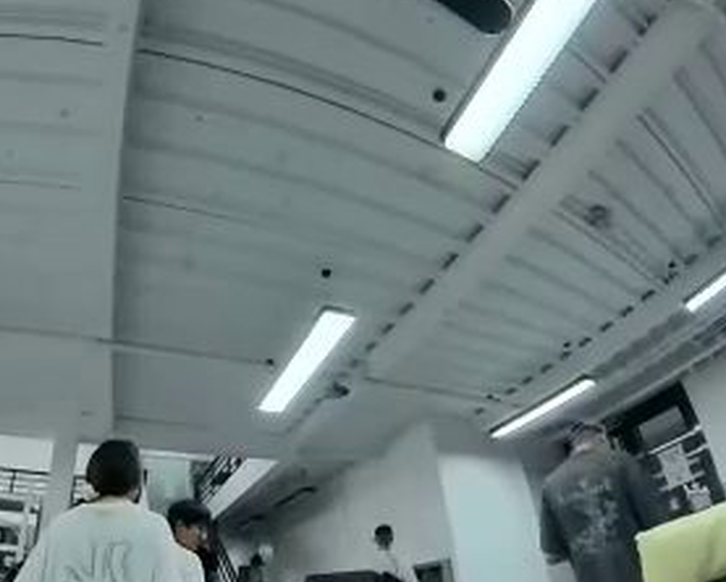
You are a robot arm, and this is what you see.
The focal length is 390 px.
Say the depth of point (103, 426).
Looks like 305.1cm.

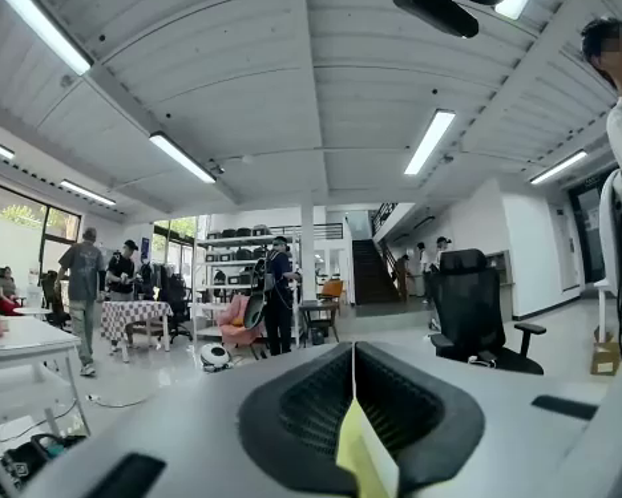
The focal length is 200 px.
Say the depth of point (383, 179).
Looks like 347.9cm.

